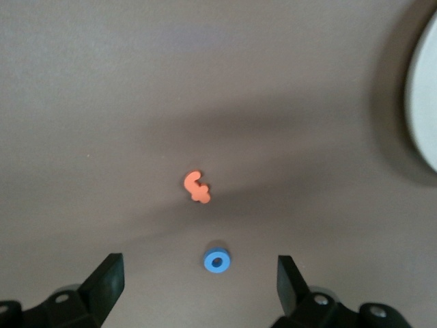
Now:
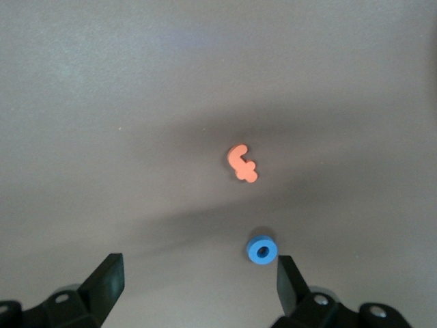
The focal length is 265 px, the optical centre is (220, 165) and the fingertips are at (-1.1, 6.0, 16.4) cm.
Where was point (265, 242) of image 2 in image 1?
[219, 254]
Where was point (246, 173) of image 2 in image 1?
[200, 195]
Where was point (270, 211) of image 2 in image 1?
[223, 227]
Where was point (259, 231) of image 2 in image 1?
[214, 244]
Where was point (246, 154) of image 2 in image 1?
[200, 178]
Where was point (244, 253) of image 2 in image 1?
[200, 262]
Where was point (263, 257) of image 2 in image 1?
[217, 267]
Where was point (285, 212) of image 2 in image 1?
[237, 228]
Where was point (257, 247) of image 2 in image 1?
[211, 258]
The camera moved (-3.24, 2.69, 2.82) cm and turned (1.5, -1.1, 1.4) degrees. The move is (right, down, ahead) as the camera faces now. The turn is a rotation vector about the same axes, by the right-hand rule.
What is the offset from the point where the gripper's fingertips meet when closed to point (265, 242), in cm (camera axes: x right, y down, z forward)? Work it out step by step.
In image 1: (219, 254)
Lens distortion: small
Without the rotation = (219, 254) rotated by (-1.5, 1.1, -1.4) degrees = (226, 262)
Shift in x = 226 - 265 = -39 px
Pixels from centre = 226 - 220 = 6 px
Depth = (focal length * move right - pixels from centre * move ahead) / shift = (265 * (-3.24) - 6 * 2.82) / (-39) = (-858.6 - 16.92) / (-39) = -875.52 / (-39) = 22.4 cm
Right of the camera = (x - centre x) * depth / focal length = (265 - 220) * 22.4 / 265 = 3.8 cm
Down from the camera = (y - centre y) * depth / focal length = (242 - 165) * 22.4 / 265 = 6.5 cm
Offset = (right, down, depth) - fingertips = (3.8, 6.5, 22.4) - (-1.1, 6.0, 16.4) = (4.9, 0.5, 6.0) cm
Would the fingertips close on that exact spot? no
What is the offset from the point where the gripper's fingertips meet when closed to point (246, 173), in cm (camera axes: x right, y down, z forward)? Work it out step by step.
In image 1: (200, 195)
Lens distortion: small
Without the rotation = (200, 195) rotated by (-1.5, 1.1, -1.4) degrees = (206, 202)
Shift in x = 206 - 246 = -40 px
Pixels from centre = 206 - 220 = -14 px
Depth = (focal length * move right - pixels from centre * move ahead) / shift = (265 * (-3.24) - (-14) * 2.82) / (-40) = (-858.6 - (-39.48)) / (-40) = -819.12 / (-40) = 20.5 cm
Right of the camera = (x - centre x) * depth / focal length = (246 - 220) * 20.5 / 265 = 2.0 cm
Down from the camera = (y - centre y) * depth / focal length = (173 - 165) * 20.5 / 265 = 0.6 cm
Offset = (right, down, depth) - fingertips = (2.0, 0.6, 20.5) - (-1.1, 6.0, 16.4) = (3.1, -5.4, 4.1) cm
Would the fingertips close on that exact spot? no
